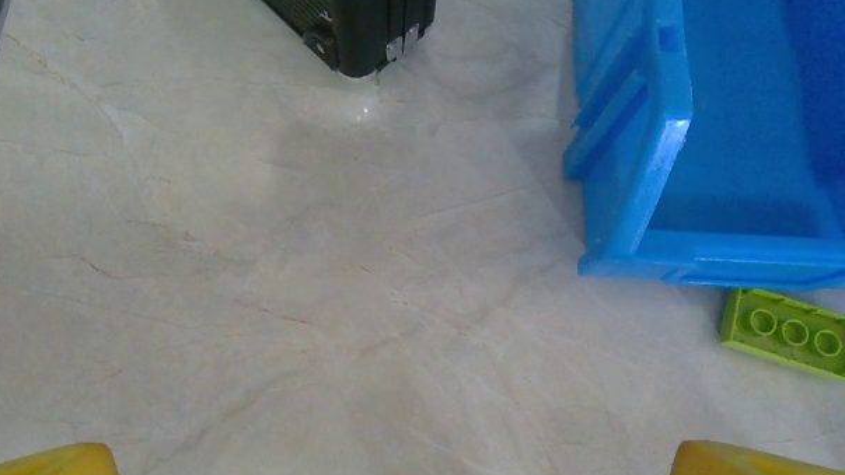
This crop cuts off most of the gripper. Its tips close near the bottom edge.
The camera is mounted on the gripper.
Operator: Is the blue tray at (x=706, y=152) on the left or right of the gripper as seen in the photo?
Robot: Right
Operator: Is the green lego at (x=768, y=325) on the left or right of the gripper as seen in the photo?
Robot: Right
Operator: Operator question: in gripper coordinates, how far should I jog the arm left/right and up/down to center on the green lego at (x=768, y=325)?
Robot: Right: 18.9 cm and down: 7.4 cm
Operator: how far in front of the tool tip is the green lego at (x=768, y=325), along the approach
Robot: 16.2 cm
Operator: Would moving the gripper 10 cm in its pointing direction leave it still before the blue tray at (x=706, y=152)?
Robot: Yes
